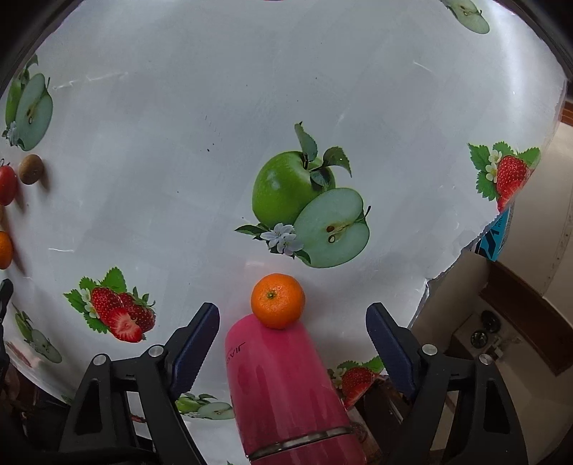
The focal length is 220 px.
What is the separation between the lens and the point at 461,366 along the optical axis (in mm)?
60

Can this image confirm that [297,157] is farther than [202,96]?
Yes

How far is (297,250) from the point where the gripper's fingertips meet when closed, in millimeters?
39

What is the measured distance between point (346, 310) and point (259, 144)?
6.14 inches

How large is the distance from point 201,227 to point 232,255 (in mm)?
28

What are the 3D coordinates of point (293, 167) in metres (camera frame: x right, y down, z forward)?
(0.001, -0.045, 0.120)

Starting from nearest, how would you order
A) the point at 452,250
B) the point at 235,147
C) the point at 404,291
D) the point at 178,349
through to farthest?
the point at 178,349, the point at 235,147, the point at 452,250, the point at 404,291

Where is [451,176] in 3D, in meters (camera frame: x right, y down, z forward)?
(0.127, -0.056, 0.137)

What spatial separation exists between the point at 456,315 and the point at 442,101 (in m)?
3.033

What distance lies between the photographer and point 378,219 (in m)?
0.150

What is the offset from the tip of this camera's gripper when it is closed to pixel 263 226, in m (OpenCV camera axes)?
(-0.019, -0.048, 0.006)

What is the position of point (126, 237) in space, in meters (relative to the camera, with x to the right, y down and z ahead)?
(-0.108, -0.005, 0.114)

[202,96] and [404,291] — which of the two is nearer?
[202,96]

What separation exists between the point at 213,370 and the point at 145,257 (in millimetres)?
137

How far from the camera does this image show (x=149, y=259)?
0.125 metres

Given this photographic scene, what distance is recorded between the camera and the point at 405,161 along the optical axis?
0.425ft

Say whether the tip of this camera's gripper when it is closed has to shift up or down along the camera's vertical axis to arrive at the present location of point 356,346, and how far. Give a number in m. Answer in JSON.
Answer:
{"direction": "down", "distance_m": 0.076}

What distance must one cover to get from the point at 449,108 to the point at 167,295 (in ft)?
0.831

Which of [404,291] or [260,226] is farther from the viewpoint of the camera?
[404,291]

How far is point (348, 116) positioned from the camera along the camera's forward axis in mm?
109

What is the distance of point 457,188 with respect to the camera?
5.57 inches

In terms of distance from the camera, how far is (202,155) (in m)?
0.105

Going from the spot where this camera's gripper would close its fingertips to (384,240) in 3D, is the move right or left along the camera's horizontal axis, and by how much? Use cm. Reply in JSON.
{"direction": "right", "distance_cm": 7.0}

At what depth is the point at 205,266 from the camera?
0.139m

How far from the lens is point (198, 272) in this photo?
5.48 inches

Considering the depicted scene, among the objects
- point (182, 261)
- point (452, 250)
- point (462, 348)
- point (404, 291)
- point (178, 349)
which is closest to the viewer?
point (178, 349)
